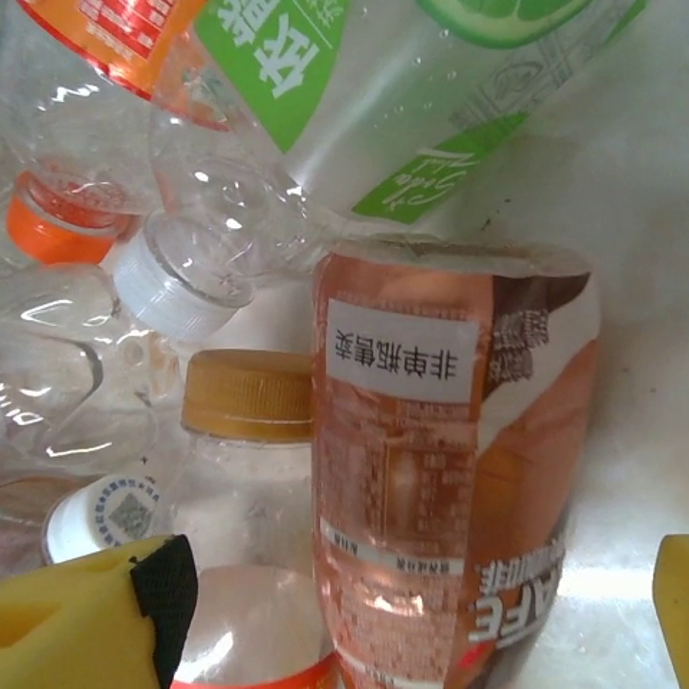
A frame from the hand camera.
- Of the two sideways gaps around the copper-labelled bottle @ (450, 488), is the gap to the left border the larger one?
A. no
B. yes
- B. yes
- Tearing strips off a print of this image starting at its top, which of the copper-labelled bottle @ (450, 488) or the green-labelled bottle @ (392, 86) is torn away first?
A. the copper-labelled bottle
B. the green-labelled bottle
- B. the green-labelled bottle
